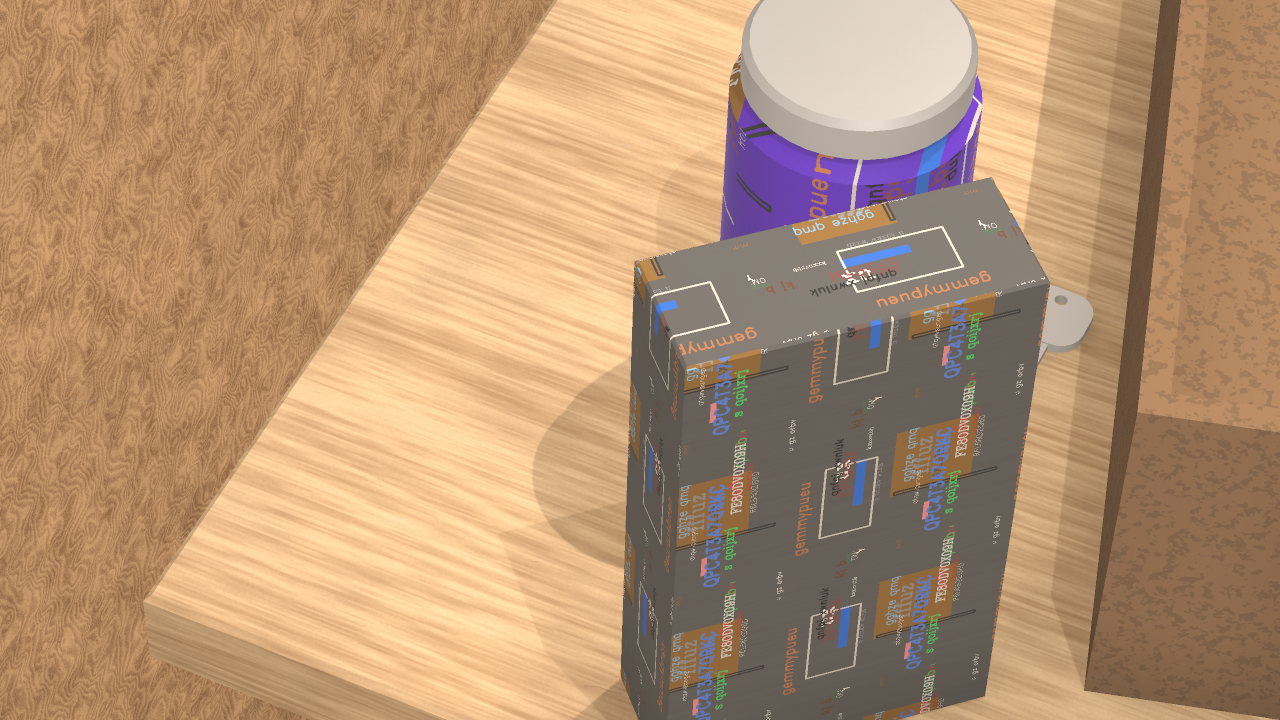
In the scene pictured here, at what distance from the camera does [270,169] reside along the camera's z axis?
4.745 ft

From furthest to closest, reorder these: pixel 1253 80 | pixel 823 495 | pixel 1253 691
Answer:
1. pixel 1253 80
2. pixel 1253 691
3. pixel 823 495

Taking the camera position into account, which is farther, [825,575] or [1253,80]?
[1253,80]

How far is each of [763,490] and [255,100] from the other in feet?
1.707

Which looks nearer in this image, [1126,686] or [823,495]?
[823,495]

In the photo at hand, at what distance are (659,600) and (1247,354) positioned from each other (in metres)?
0.240

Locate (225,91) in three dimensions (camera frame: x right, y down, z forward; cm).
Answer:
(-15.2, -9.9, 137.9)

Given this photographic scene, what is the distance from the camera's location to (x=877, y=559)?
97.5cm

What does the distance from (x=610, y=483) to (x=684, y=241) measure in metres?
0.099

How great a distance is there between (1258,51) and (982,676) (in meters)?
0.277

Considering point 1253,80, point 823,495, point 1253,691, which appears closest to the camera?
point 823,495

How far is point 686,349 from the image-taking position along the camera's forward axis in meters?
0.894

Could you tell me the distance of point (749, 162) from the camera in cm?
103.9

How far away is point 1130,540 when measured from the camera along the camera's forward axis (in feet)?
3.255

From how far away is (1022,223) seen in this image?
3.808 feet

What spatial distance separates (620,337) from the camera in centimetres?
112.6

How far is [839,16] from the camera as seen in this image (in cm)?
103.7

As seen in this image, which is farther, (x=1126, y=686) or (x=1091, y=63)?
(x=1091, y=63)

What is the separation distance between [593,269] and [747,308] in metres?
0.244

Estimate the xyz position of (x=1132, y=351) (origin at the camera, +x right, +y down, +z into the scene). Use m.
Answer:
(0.137, -0.002, 1.043)

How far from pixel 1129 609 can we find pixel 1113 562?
20mm

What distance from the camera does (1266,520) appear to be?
977 mm

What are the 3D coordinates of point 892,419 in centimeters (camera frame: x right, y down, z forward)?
(6.3, 1.5, 93.2)
